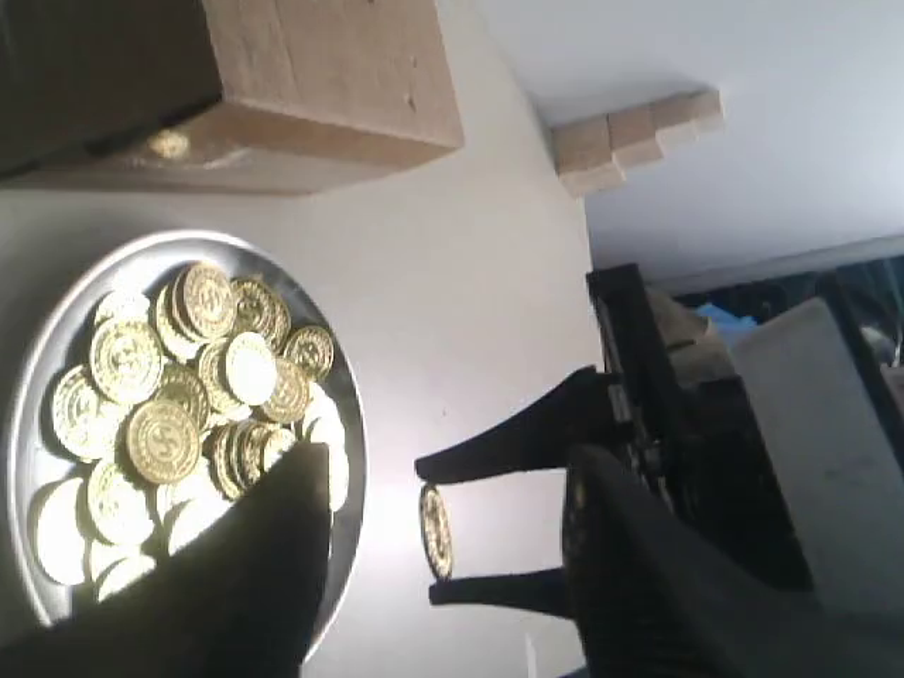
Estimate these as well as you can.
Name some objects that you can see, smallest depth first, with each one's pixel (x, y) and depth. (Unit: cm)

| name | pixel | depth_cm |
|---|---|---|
| brown cardboard box | [270, 96] | 21.3 |
| round metal tray | [36, 459] | 23.3 |
| wooden block | [708, 106] | 93.9 |
| wooden block | [673, 116] | 95.2 |
| wooden block | [586, 164] | 96.3 |
| wooden block | [633, 137] | 96.7 |

